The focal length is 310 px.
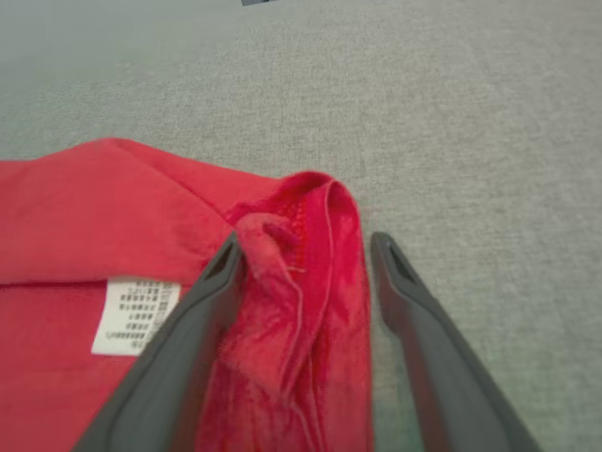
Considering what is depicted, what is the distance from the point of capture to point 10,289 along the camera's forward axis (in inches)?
4.66

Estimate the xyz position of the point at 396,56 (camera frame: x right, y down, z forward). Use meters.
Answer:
(0.050, -0.089, 0.157)

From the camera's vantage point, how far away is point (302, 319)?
0.294 ft

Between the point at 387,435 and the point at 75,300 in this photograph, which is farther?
the point at 75,300

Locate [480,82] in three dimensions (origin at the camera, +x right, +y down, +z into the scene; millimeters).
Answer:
(82, -66, 135)

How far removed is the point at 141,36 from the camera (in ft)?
0.808

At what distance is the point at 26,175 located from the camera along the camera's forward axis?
0.134m

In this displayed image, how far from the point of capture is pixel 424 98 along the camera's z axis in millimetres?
135

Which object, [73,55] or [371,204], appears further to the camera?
[73,55]

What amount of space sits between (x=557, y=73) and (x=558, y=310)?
11.6cm

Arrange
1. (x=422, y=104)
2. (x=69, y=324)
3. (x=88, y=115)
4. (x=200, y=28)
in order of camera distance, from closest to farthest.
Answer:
1. (x=69, y=324)
2. (x=422, y=104)
3. (x=88, y=115)
4. (x=200, y=28)

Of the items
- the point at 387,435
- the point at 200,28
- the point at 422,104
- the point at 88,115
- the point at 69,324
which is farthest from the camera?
the point at 200,28

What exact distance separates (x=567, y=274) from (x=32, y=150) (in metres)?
0.245

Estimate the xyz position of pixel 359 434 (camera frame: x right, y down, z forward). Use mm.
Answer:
(14, 51, 74)

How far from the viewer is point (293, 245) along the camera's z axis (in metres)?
0.103

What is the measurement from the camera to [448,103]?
131mm

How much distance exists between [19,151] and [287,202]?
0.544ft

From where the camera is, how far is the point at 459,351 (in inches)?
2.58

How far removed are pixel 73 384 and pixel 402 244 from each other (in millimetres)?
111

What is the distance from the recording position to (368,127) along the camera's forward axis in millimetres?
131

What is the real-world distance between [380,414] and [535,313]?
51 mm

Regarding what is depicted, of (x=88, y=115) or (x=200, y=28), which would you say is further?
(x=200, y=28)

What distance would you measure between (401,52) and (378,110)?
5.0 centimetres
